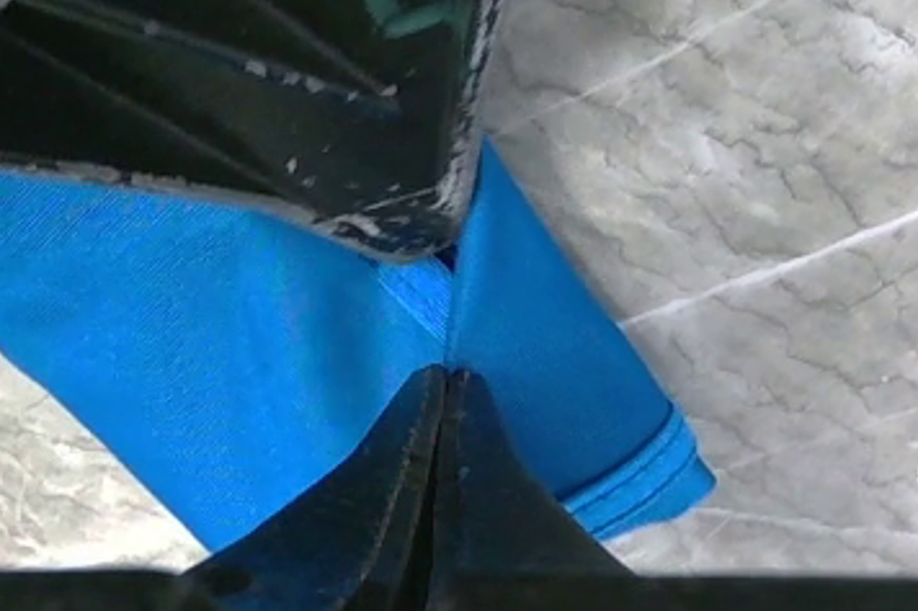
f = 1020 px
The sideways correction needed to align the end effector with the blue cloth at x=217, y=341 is 1.5 inches to the left.
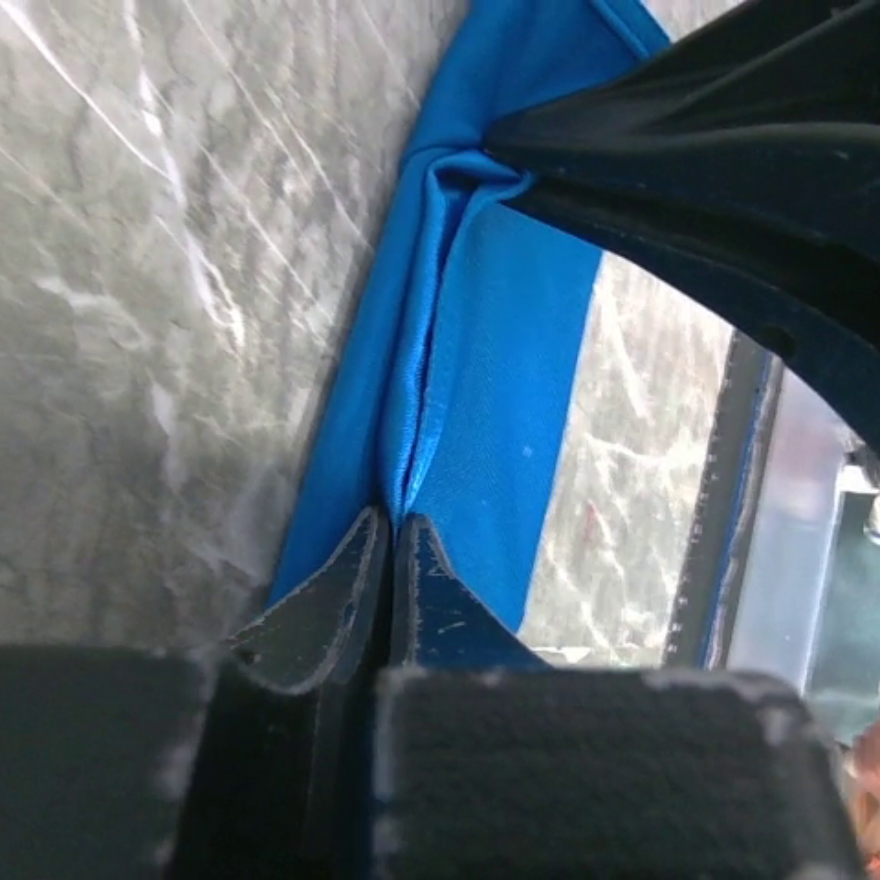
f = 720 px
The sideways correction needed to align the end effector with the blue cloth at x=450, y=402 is 0.4 inches to the right.
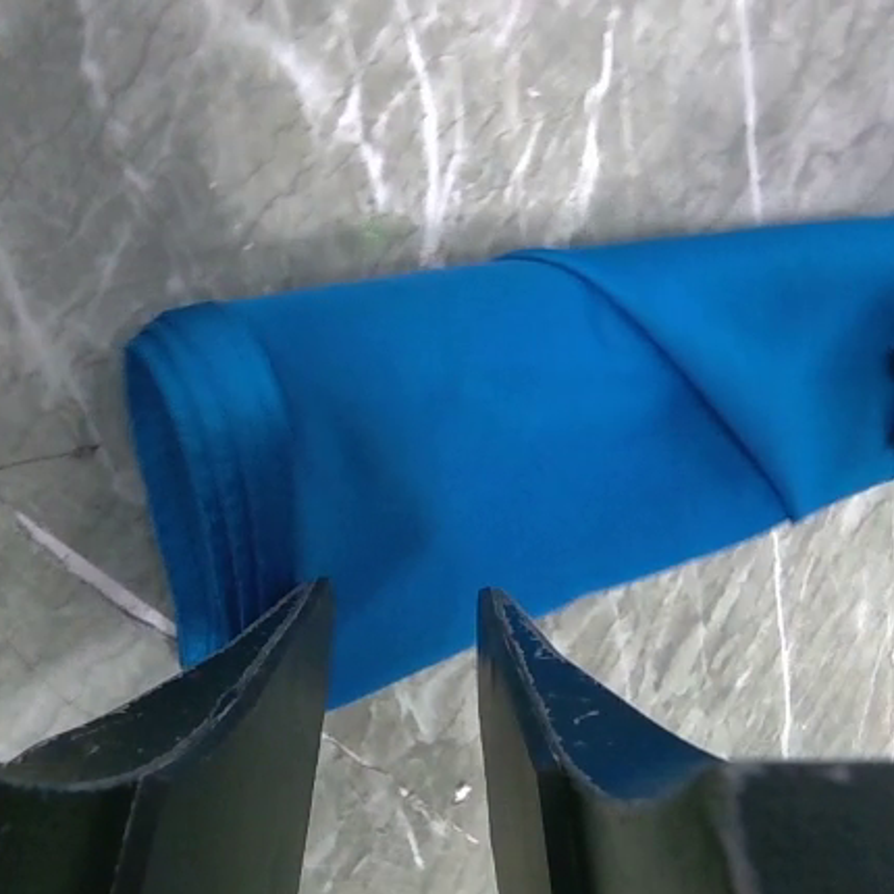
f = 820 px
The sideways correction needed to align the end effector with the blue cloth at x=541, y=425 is 1.1 inches to the right.
